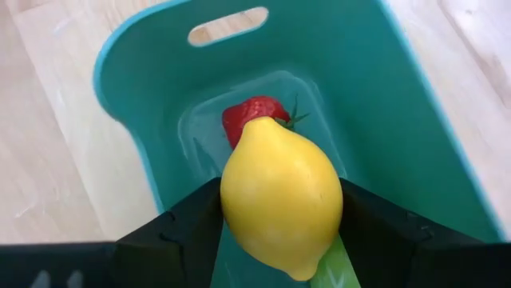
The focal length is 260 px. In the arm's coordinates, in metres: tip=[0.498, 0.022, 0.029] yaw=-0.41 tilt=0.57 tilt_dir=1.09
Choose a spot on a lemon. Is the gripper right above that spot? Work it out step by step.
Lemon: pixel (281, 207)
Spot straight below the gripper: (281, 191)
Gap right in the image ≈ -0.004 m
Gap up in the image ≈ -0.006 m
Image right, in the arm's axes = (cos(yaw), sin(yaw)) = (cos(-0.41), sin(-0.41)) = (0.917, -0.399)
Image up, in the arm's axes = (-sin(yaw), cos(yaw)) = (0.399, 0.917)
Move = gap right × image right + gap up × image up = -0.004 × (0.917, -0.399) + (-0.006) × (0.399, 0.917) = (-0.006, -0.004) m
Target = tip + move = (0.498, 0.022) + (-0.006, -0.004) = (0.492, 0.018) m
Length of the move = √((-0.006)² + (-0.004)²) = 0.007 m
Lined up (within 0.02 m)? 0.007 < 0.02, so yes
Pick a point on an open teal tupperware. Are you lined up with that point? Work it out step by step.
Open teal tupperware: pixel (132, 105)
Spot straight below the gripper: (281, 191)
Gap right in the image ≈ -0.061 m
Gap up in the image ≈ 0.033 m
Image right, in the arm's axes = (cos(yaw), sin(yaw)) = (cos(-0.41), sin(-0.41)) = (0.917, -0.399)
Image up, in the arm's axes = (-sin(yaw), cos(yaw)) = (0.399, 0.917)
Move = gap right × image right + gap up × image up = -0.061 × (0.917, -0.399) + 0.033 × (0.399, 0.917) = (-0.043, 0.055) m
Target = tip + move = (0.498, 0.022) + (-0.043, 0.055) = (0.455, 0.077) m
Length of the move = √((-0.043)² + 0.055²) = 0.070 m
Lined up (within 0.02 m)? 0.070 ≥ 0.02, so no
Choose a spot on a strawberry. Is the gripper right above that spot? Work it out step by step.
Strawberry: pixel (252, 107)
Spot straight below the gripper: (281, 191)
Gap right in the image ≈ -0.012 m
Gap up in the image ≈ 0.040 m
Image right, in the arm's axes = (cos(yaw), sin(yaw)) = (cos(-0.41), sin(-0.41)) = (0.917, -0.399)
Image up, in the arm's axes = (-sin(yaw), cos(yaw)) = (0.399, 0.917)
Move = gap right × image right + gap up × image up = -0.012 × (0.917, -0.399) + 0.040 × (0.399, 0.917) = (0.005, 0.041) m
Target = tip + move = (0.498, 0.022) + (0.005, 0.041) = (0.503, 0.063) m
Length of the move = √(0.005² + 0.041²) = 0.041 m
Lined up (within 0.02 m)? 0.041 ≥ 0.02, so no
